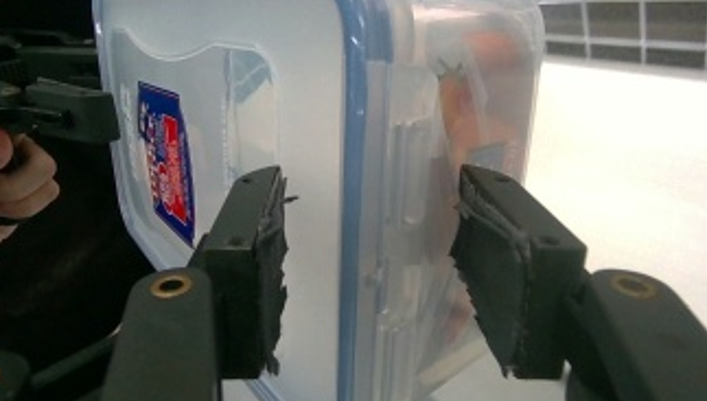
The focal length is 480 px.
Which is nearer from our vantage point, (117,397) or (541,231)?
(117,397)

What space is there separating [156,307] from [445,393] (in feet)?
1.065

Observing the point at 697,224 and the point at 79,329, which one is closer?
the point at 697,224

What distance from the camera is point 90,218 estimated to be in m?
1.245

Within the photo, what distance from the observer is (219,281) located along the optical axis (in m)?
0.073

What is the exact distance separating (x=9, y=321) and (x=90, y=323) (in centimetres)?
19.9

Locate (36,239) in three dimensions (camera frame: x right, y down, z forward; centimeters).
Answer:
(-79.9, 10.0, 115.8)

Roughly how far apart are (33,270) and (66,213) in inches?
6.26

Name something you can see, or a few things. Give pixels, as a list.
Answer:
- container (241, 79)

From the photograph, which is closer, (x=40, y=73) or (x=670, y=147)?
(x=40, y=73)

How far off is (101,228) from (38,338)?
12.19 inches

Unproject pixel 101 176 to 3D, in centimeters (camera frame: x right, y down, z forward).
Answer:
(-67.2, -6.4, 123.4)

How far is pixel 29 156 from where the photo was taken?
27.9cm

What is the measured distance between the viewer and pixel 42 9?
99.4cm

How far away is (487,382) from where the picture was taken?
34.4 cm

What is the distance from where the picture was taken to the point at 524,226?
0.080 meters

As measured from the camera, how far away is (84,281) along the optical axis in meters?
1.259

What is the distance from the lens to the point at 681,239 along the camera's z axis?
1.194 feet
